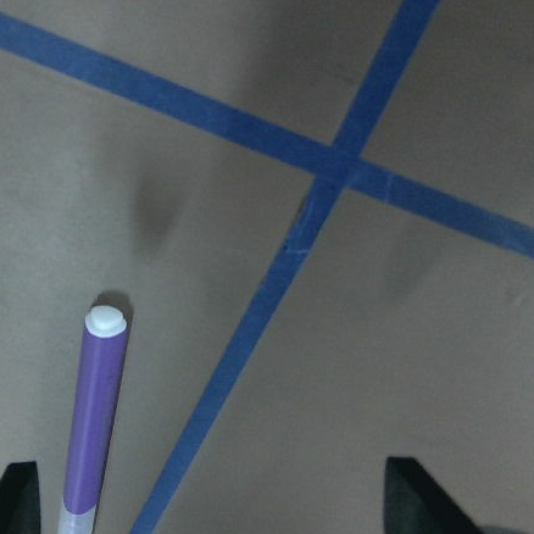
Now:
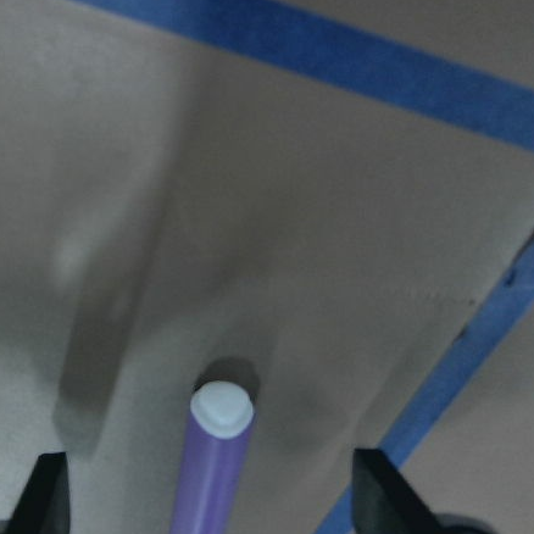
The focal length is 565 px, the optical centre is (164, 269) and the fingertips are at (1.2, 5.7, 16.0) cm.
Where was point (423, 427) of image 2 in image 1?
[247, 350]
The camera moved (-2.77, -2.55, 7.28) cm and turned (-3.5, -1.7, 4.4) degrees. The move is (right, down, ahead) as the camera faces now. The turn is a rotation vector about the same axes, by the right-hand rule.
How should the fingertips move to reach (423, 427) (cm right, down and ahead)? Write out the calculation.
Same point in image 1: (247, 350)
Lens distortion: small
Without the rotation = (247, 350) rotated by (3.5, 1.7, -4.4) degrees = (268, 308)
Shift in x = 268 − 423 = -155 px
Pixels from centre = 268 − 164 = 104 px
Depth = (focal length × move right − pixels from centre × move ahead) ÷ shift = (565 × (-2.77) − 104 × 7.28) ÷ (-155) = (-1565.05 − 757.12) ÷ (-155) = -2322.17 ÷ (-155) = 15.0 cm
Right of the camera = (x − centre x) × depth ÷ focal length = (423 − 164) × 15.0 ÷ 565 = 6.9 cm
Down from the camera = (y − centre y) × depth ÷ focal length = (427 − 269) × 15.0 ÷ 565 = 4.2 cm
Offset = (right, down, depth) − fingertips = (6.9, 4.2, 15.0) − (1.2, 5.7, 16.0) = (5.7, -1.5, -1.0) cm
Between the fingers? no
